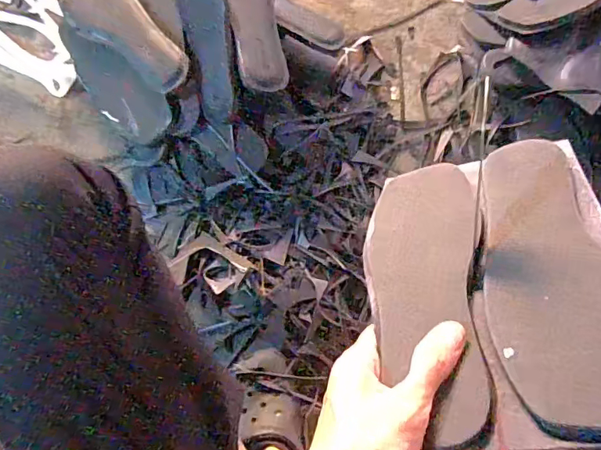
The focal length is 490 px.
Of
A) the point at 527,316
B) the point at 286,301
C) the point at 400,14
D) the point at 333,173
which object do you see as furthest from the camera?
the point at 400,14

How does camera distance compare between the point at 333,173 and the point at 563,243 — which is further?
the point at 333,173

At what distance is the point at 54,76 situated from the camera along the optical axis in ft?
2.455

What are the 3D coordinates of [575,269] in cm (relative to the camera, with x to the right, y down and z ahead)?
(18.1, 2.9, 31.2)

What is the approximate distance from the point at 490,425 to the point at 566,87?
1.904ft

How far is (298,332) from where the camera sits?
64.5cm

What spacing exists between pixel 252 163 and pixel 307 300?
0.206 metres

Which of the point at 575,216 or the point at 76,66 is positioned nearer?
the point at 575,216

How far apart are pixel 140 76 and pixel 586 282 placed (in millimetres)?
624

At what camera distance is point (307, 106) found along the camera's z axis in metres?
0.725

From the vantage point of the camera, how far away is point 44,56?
813 mm

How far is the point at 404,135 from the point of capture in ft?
2.470

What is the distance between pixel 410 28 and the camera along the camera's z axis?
0.805 metres

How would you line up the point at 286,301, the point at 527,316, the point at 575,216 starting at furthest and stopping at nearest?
the point at 286,301, the point at 575,216, the point at 527,316

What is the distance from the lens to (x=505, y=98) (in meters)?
0.719

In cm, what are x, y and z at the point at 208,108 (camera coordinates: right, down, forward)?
(-12.6, -16.1, 67.5)

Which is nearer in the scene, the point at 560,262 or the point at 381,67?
the point at 560,262

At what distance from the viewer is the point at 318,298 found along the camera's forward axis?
2.145ft

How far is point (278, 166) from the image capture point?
699 mm

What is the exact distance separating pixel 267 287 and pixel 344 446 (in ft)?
1.301

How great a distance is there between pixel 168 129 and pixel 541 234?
524mm

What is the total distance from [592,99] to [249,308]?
0.565m

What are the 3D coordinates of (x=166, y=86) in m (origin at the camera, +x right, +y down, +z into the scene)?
(-0.186, -0.195, 0.685)
